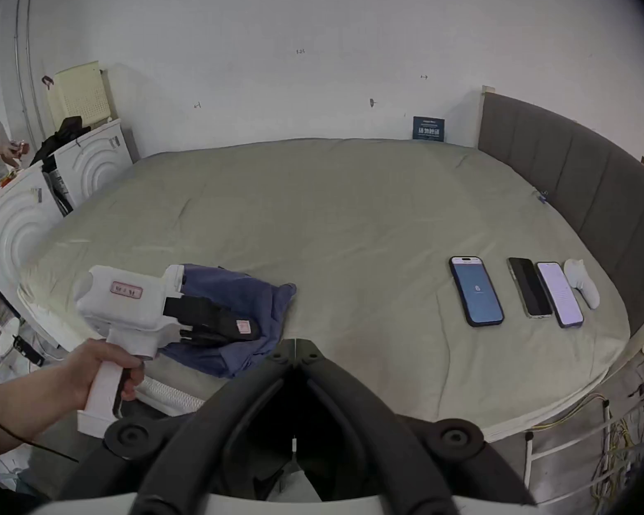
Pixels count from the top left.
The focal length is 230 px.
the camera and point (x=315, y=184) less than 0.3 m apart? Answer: Nope
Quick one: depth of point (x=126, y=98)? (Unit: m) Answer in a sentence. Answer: The range from the camera to point (x=126, y=98) is 0.936 m.
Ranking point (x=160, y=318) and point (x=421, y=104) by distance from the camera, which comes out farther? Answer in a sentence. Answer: In terms of distance to the camera, between point (x=160, y=318) and point (x=421, y=104) the larger belongs to point (x=421, y=104).
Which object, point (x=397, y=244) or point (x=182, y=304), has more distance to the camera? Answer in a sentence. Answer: Comparing point (x=397, y=244) with point (x=182, y=304), the object at greater depth is point (x=397, y=244).
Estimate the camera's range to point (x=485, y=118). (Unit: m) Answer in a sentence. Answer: Point (x=485, y=118) lies at roughly 0.829 m from the camera.
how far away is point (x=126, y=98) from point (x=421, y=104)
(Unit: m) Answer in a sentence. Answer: Point (x=126, y=98) lies at a distance from point (x=421, y=104) of about 1.857 m.
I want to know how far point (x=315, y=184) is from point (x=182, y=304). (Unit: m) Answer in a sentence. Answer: The direct distance between point (x=315, y=184) and point (x=182, y=304) works out to 0.518 m.
